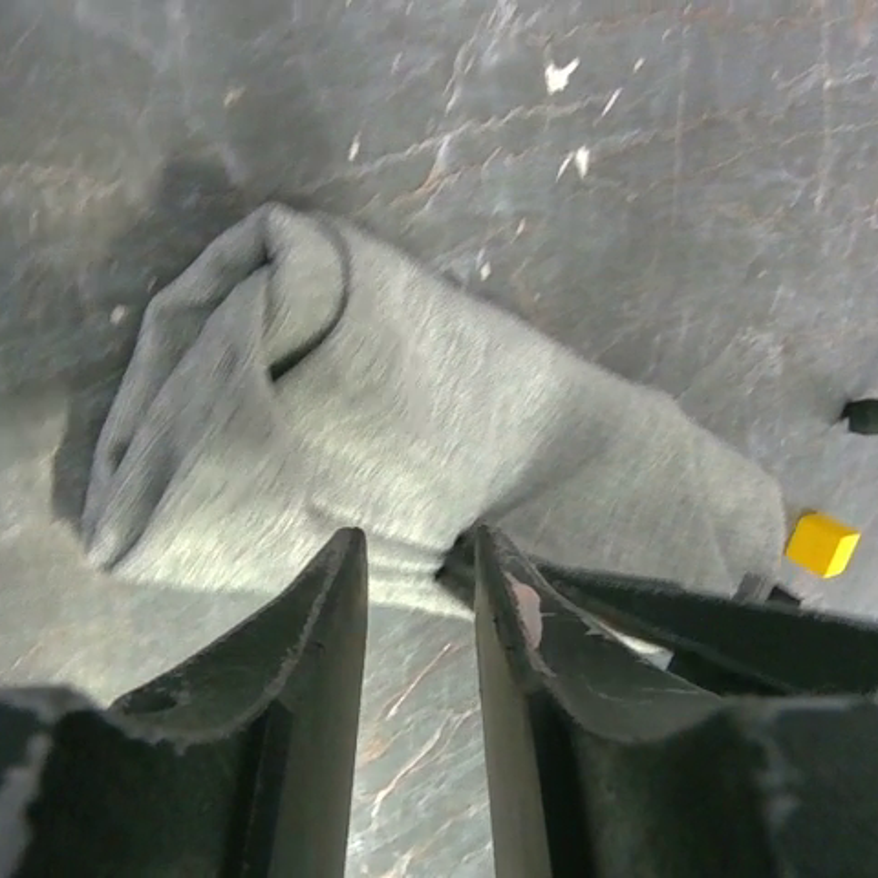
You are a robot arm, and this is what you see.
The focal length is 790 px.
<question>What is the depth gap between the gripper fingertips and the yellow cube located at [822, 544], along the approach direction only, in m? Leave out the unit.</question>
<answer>0.149</answer>
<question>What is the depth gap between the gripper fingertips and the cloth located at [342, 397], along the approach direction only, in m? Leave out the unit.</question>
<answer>0.043</answer>
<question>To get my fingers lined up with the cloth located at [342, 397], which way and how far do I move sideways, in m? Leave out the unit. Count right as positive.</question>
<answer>-0.017</answer>
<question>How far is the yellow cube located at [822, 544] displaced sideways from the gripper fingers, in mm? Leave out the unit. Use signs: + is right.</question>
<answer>220</answer>
